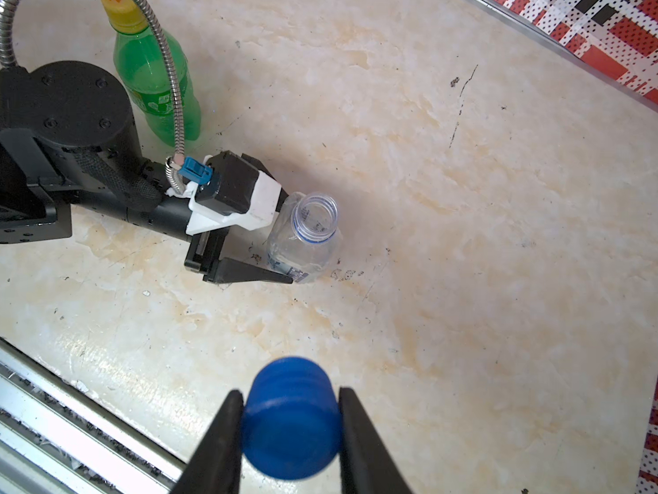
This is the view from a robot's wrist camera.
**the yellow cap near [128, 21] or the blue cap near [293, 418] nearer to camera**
the blue cap

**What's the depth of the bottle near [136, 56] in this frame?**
0.254 metres

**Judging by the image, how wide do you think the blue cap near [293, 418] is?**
0.027 metres

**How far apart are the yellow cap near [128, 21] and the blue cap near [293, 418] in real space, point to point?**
0.279 metres

